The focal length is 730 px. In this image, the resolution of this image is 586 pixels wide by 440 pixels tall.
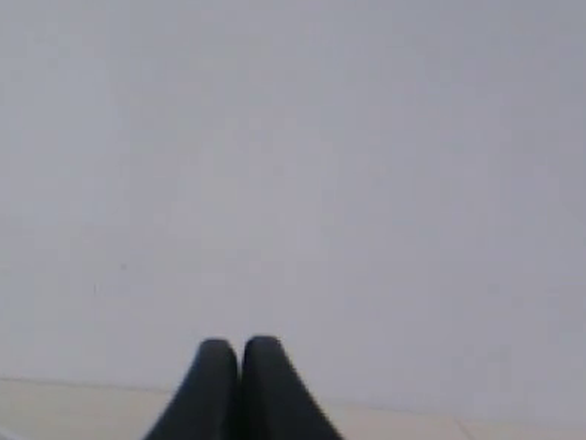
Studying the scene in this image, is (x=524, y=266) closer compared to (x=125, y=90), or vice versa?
(x=125, y=90)

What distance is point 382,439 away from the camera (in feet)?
2.331

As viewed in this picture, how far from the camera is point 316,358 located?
2.413ft

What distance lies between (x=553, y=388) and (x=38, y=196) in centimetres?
55.3

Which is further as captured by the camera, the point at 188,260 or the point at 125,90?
the point at 188,260

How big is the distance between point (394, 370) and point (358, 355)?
1.64 inches

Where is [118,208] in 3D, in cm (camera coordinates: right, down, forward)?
(-15.7, -1.1, 65.4)

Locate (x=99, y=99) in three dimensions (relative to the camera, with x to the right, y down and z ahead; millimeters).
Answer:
(-167, -104, 624)

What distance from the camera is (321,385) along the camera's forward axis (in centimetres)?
74.5

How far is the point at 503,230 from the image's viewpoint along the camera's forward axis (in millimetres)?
730

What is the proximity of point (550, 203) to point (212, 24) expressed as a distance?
367 millimetres

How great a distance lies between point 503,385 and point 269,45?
1.389 feet

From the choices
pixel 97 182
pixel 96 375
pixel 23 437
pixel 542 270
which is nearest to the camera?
pixel 23 437

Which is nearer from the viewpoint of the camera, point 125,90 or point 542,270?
point 125,90

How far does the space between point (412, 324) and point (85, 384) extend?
12.69 inches

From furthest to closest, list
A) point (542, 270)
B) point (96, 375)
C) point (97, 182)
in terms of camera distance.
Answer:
point (542, 270) → point (96, 375) → point (97, 182)

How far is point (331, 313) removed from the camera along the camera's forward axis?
0.724 metres

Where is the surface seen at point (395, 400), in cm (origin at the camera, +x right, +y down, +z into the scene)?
(10.4, 18.3, 76.5)

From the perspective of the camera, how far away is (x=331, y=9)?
63.7 cm

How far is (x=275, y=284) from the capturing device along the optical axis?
2.310 ft

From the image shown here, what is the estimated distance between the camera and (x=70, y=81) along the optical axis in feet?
2.019

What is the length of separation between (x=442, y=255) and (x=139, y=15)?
0.362m

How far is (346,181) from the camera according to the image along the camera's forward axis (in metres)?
0.687
